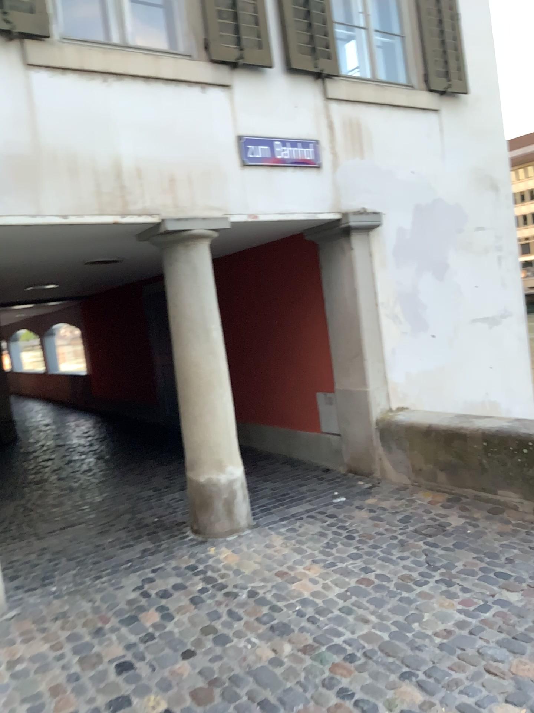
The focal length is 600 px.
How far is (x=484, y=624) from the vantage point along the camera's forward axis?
275 cm

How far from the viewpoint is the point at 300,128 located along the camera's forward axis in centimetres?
474

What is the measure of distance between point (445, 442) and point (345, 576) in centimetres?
155

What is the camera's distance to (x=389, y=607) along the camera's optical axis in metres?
2.99

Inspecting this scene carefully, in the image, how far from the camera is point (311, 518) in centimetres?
434

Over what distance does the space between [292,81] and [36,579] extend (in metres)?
4.04

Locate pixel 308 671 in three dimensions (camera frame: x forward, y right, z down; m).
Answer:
(2.56, 0.18, 1.38)

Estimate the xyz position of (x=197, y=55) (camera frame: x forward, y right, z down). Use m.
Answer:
(4.21, -0.48, -2.06)

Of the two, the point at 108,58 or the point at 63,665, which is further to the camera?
the point at 108,58

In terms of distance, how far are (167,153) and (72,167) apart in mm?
666

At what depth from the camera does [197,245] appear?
4152mm

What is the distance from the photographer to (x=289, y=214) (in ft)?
15.2

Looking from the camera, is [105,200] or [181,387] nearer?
[105,200]

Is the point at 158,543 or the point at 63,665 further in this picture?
the point at 158,543

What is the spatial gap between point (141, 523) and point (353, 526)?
63.6 inches

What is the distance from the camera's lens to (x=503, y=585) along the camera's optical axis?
3080mm

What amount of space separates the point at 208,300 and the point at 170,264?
1.21 feet

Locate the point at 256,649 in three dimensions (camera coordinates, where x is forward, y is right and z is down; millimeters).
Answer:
(2752, -46, 1382)

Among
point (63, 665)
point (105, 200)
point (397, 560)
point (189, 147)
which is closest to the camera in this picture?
point (63, 665)

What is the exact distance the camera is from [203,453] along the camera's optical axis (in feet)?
13.8

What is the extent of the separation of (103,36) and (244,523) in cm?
339

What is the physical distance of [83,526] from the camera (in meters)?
4.66

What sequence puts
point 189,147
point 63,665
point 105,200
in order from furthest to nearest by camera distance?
point 189,147 → point 105,200 → point 63,665
